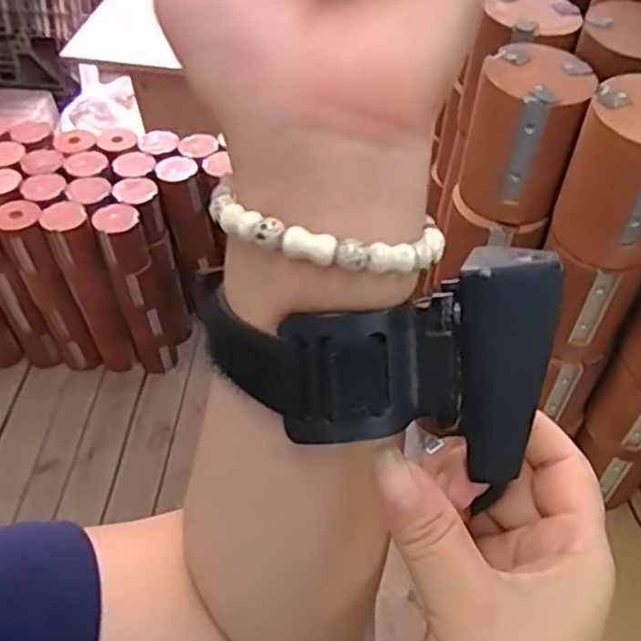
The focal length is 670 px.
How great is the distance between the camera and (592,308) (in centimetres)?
48.8

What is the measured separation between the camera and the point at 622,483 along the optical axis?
2.000 feet

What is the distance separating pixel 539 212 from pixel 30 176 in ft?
3.53

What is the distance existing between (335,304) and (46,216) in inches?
46.26

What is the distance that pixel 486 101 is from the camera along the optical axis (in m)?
0.46

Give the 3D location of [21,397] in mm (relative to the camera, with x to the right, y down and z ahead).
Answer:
(-618, 174, 1502)

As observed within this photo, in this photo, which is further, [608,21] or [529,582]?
[608,21]

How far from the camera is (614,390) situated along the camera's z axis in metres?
0.54

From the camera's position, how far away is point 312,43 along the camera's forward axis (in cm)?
17.0

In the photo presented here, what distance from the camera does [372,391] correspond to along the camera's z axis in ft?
0.60

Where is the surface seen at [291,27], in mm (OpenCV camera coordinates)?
(-5, -70, 173)

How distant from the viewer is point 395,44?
167mm

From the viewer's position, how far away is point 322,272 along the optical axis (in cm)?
17.6

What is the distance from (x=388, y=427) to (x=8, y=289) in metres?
1.31

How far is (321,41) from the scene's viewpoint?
169mm

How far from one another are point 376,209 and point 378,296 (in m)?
0.02

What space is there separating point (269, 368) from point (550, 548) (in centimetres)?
10.4

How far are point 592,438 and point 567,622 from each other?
1.498 feet

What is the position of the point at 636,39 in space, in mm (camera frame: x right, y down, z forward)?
(222, -192, 462)
